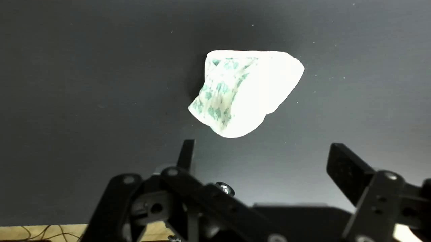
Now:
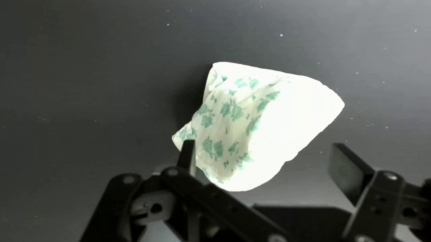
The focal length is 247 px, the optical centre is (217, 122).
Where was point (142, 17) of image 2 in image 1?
[153, 29]
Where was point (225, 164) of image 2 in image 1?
[222, 122]
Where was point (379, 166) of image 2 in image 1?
[343, 107]
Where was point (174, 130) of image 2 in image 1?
[188, 102]
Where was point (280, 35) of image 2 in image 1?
[252, 25]
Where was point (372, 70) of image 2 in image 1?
[325, 39]
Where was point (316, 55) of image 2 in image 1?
[281, 35]
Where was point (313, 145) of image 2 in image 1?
[290, 99]
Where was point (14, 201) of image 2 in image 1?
[91, 162]
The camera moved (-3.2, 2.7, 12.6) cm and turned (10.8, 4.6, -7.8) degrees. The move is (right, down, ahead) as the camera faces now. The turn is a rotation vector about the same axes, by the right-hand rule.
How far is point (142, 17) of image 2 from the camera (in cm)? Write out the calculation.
Match in image 1: (153, 29)
Lens distortion: small
Without the rotation = (153, 29) rotated by (-10.8, -4.6, 7.8) degrees = (145, 69)
Disparity in y = 69 − 17 = 52 px
Pixels from centre = 69 − 122 = -53 px
Depth = (focal length × move down − pixels from centre × move ahead) / disparity = (247 × 2.7 − (-53) × 12.6) / 52 = (666.9 − (-667.8)) / 52 = 1334.7 / 52 = 25.7 cm
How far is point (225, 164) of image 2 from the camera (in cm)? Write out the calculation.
Match in image 1: (222, 122)
Lens distortion: small
Without the rotation = (222, 122) rotated by (-10.8, -4.6, 7.8) degrees = (199, 168)
Disparity in x = 199 − 225 = -26 px
Pixels from centre = 199 − 217 = -18 px
Depth = (focal length × move right − pixels from centre × move ahead) / disparity = (247 × (-3.2) − (-18) × 12.6) / (-26) = (-790.4 − (-226.8)) / (-26) = -563.6 / (-26) = 21.7 cm
